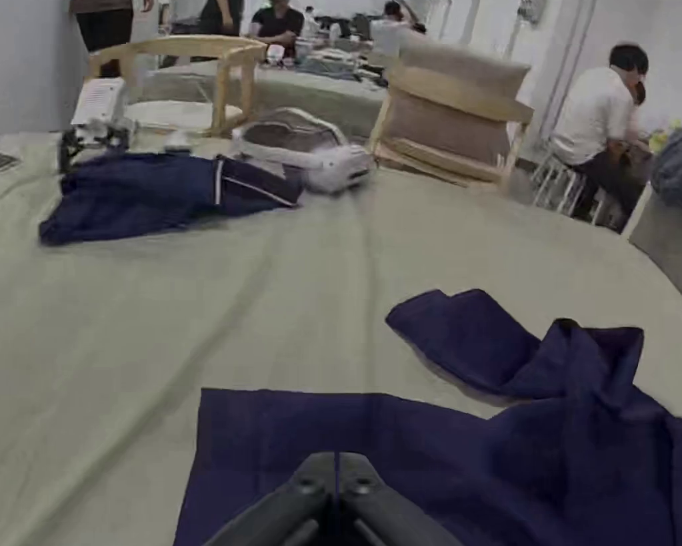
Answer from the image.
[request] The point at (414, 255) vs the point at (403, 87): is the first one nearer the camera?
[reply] Yes.
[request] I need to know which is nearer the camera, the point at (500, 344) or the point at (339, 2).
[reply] That would be the point at (500, 344).
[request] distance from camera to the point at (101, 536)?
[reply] That's 7.0 in.
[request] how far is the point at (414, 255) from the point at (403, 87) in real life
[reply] Around 33.2 in, point to point.
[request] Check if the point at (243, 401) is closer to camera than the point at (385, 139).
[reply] Yes.
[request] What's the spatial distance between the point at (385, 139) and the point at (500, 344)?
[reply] 45.4 in or so.
